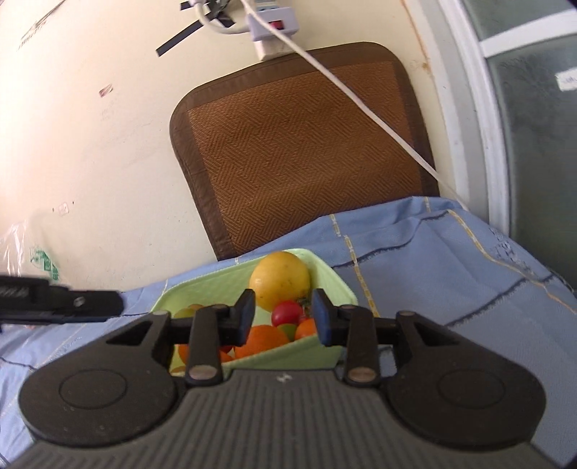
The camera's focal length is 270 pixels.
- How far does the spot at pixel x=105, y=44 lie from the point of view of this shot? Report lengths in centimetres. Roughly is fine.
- 33 centimetres
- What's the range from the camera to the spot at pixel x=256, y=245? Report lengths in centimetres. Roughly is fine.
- 42 centimetres
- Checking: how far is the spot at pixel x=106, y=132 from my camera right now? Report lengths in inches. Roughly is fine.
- 15 inches
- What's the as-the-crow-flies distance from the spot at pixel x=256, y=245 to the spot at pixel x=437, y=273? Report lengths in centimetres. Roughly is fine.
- 27 centimetres
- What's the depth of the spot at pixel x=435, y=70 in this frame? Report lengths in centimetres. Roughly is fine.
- 32 centimetres
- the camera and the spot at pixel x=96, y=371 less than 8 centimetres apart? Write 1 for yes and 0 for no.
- 1
